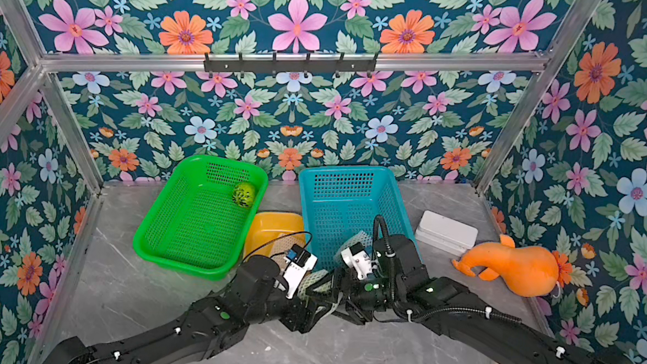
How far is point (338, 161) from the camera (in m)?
1.209
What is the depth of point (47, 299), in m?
1.025
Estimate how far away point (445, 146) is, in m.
1.168
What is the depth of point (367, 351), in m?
0.905
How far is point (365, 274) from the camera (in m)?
0.778
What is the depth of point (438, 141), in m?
1.153
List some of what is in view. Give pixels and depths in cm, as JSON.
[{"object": "dark speckled custard apple", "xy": [243, 195], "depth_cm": 111.1}, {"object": "orange toy duck", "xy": [523, 271], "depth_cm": 93.8}, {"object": "green plastic basket", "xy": [196, 226], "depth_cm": 111.7}]
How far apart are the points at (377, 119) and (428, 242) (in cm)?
35.9
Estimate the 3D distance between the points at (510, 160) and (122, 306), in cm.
111.2
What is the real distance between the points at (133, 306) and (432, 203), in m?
0.875
